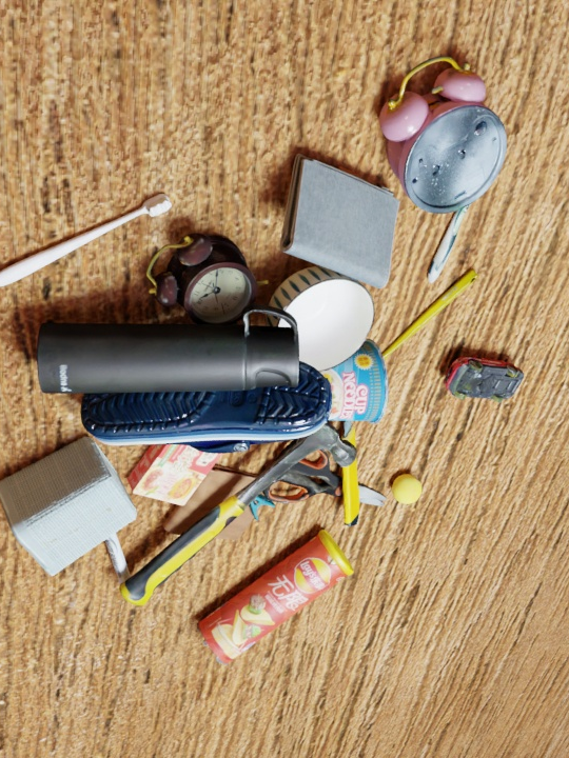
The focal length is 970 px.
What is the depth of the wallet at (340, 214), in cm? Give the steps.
Edges: (287, 202), (393, 242)
Real size parallel to the image plane ~ 11.4 cm
Size in the image = sqrt((393 - 287)**2 + (242 - 202)**2) = 113 px
Depth = focal length * real size / size in the image = 970 * 11.4 / 113 = 97.9 cm
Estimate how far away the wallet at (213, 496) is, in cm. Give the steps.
Edges: (164, 519), (254, 519)
Real size parallel to the image plane ~ 11.0 cm
Size in the image = 254 - 164 = 90 px
Depth = focal length * real size / size in the image = 970 * 11.0 / 90 = 118.6 cm
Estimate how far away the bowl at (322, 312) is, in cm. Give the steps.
Edges: (301, 269), (350, 357)
Real size parallel to the image plane ~ 10.7 cm
Size in the image = sqrt((350 - 301)**2 + (357 - 269)**2) = 101 px
Depth = focal length * real size / size in the image = 970 * 10.7 / 101 = 102.8 cm
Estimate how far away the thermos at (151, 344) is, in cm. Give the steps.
Edges: (37, 364), (298, 346)
Real size parallel to the image plane ~ 25.0 cm
Size in the image = sqrt((298 - 37)**2 + (364 - 346)**2) = 262 px
Depth = focal length * real size / size in the image = 970 * 25.0 / 262 = 92.6 cm
